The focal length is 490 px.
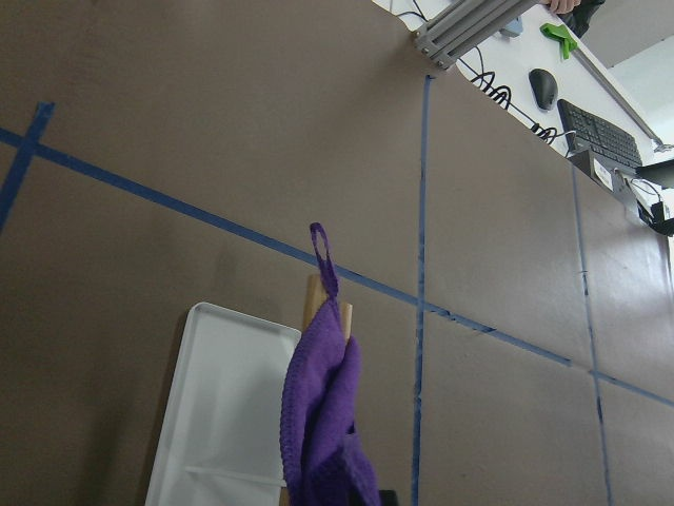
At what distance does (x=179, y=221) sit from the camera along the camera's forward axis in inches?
15.95

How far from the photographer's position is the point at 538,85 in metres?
1.164

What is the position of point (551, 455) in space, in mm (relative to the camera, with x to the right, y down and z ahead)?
(279, 261, 638)

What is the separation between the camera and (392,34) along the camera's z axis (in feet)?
2.208

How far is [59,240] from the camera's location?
1.132 ft

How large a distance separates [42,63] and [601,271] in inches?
34.97

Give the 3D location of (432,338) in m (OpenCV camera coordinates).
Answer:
(0.108, 0.094, 0.557)

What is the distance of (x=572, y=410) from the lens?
698 millimetres

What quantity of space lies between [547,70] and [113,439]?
129.9 cm

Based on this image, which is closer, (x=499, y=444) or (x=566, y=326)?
(x=499, y=444)

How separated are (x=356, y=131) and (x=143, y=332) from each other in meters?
0.335

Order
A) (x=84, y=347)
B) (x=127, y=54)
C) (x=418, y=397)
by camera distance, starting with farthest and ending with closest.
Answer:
(x=418, y=397)
(x=127, y=54)
(x=84, y=347)

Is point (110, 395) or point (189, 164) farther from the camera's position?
point (189, 164)

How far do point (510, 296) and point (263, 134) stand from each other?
1.335ft

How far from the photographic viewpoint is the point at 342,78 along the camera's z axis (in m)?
0.583

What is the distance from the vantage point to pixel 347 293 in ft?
1.627

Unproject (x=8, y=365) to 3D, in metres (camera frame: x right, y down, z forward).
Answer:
(-0.207, 0.069, 0.307)

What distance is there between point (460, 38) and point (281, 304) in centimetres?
46.6

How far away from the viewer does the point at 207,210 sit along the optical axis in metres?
0.424

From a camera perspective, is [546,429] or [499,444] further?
[546,429]

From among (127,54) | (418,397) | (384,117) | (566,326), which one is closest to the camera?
(127,54)

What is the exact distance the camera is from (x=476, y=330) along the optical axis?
0.610 m

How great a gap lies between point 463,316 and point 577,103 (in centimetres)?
100.5
